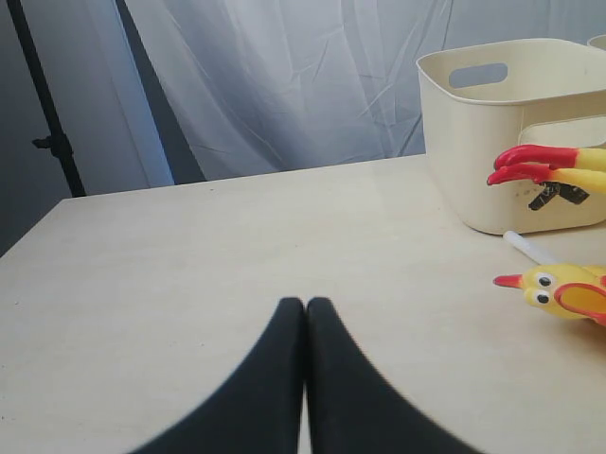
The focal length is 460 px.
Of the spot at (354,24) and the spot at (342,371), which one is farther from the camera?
spot at (354,24)
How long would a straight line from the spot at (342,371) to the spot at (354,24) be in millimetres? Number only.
744
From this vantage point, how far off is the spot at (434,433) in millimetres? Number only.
63
